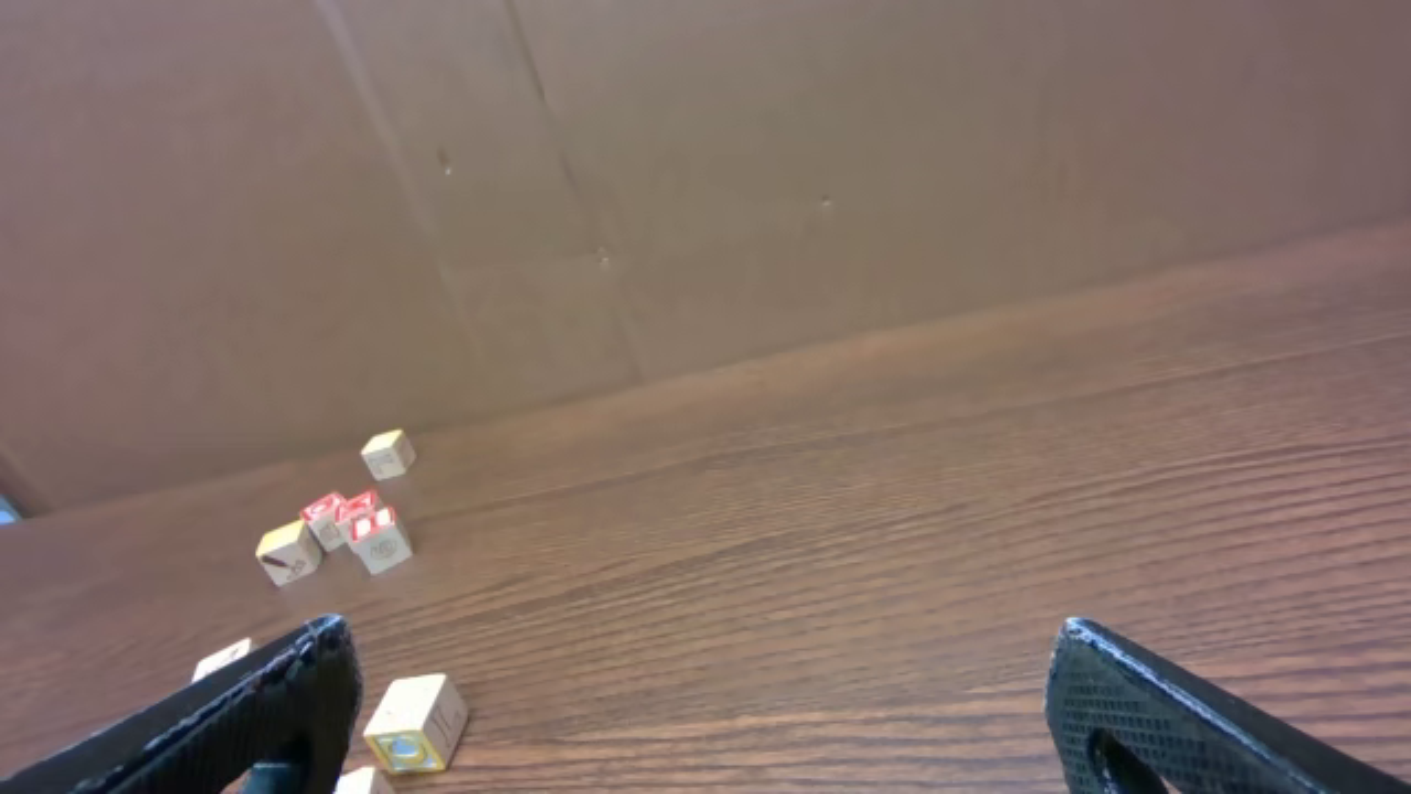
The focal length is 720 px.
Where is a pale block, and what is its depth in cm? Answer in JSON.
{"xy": [292, 554], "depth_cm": 50.7}
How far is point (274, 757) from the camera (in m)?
0.080
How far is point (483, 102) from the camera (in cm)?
56.1
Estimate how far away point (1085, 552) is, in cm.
33.0
